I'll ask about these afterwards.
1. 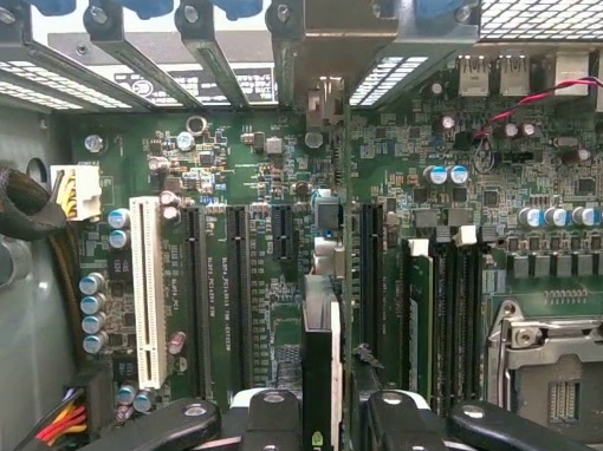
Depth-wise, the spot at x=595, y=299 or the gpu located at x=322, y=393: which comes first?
gpu located at x=322, y=393
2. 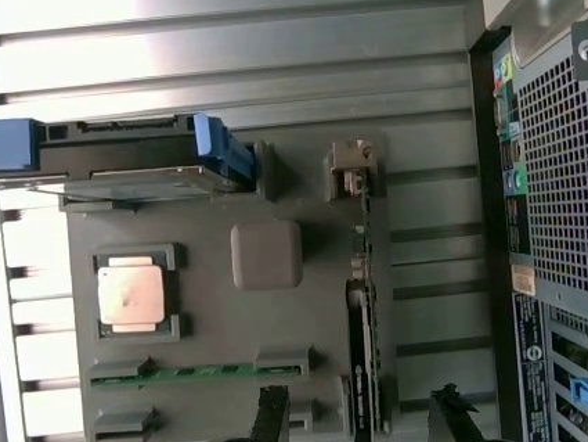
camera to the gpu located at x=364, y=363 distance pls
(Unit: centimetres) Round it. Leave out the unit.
30
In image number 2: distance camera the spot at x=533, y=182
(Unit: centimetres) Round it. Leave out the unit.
30
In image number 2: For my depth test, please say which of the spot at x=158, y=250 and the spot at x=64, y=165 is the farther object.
spot at x=158, y=250
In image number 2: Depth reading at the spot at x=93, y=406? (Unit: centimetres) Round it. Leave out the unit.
38
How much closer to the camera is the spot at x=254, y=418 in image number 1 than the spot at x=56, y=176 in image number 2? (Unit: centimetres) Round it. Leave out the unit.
13
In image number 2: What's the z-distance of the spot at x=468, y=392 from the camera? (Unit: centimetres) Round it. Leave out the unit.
37
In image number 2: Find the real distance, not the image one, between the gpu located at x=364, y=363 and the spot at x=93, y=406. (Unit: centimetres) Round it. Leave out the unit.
20
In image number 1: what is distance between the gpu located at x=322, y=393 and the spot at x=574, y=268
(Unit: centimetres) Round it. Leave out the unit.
16
